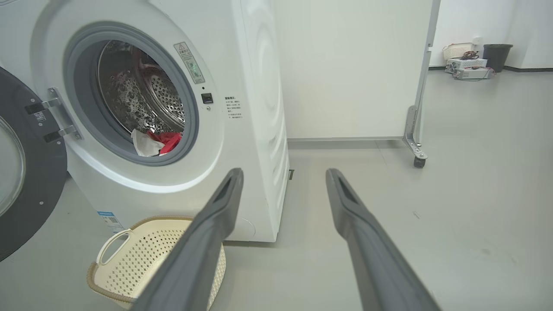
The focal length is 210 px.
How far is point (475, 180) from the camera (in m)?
0.84
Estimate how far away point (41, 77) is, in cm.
46.8
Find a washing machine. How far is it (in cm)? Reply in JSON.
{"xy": [191, 89], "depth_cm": 44.2}
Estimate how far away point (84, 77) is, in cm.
49.0
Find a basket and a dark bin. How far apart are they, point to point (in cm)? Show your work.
Basket: pixel (119, 275), depth ~ 52.7 cm
Dark bin: pixel (496, 51), depth ~ 202.5 cm
Difference across the image ~ 302.1 cm
Depth difference = 202.5 - 52.7 = 149.8 cm
Distance = sqrt(difference across the image**2 + depth difference**2) = sqrt(302.1**2 + 149.8**2) = 337.2 cm
